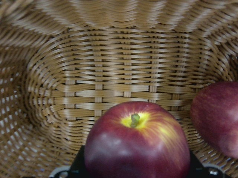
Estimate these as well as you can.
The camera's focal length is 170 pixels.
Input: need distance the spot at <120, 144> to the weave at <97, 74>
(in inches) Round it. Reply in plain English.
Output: The spot at <120, 144> and the weave at <97, 74> are 4 inches apart.
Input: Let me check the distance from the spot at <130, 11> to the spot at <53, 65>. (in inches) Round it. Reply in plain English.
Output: The straight-line distance between the spot at <130, 11> and the spot at <53, 65> is 4 inches.
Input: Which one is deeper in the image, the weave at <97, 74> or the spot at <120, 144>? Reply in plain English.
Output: Of the spot at <120, 144> and the weave at <97, 74>, the one sitting further away is the weave at <97, 74>.
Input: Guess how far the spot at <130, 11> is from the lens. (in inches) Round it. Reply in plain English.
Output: Looking through the camera, the spot at <130, 11> is about 6 inches away.
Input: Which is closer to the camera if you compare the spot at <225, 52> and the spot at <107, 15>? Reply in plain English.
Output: Between the spot at <225, 52> and the spot at <107, 15>, the lens is nearest to the spot at <107, 15>.
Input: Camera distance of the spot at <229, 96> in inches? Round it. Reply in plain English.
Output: The spot at <229, 96> sits 7 inches from the camera.
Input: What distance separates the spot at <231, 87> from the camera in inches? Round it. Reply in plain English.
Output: The spot at <231, 87> has a depth from the camera of 7 inches.
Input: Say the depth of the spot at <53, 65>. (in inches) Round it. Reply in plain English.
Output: From the lens, the spot at <53, 65> is about 8 inches away.
